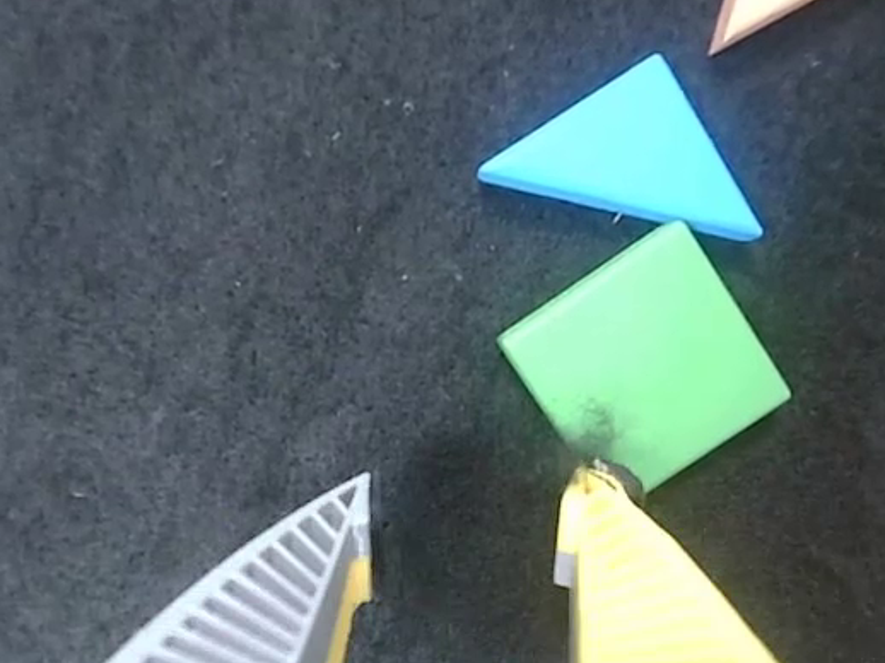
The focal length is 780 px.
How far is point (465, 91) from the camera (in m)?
0.13
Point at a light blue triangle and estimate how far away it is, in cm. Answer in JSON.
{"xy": [629, 151], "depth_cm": 12.6}
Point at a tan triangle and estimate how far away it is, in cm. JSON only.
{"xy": [738, 16], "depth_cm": 12.7}
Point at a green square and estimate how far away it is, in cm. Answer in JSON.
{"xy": [644, 361], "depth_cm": 12.7}
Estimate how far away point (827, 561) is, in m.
0.14
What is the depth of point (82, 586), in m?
0.14
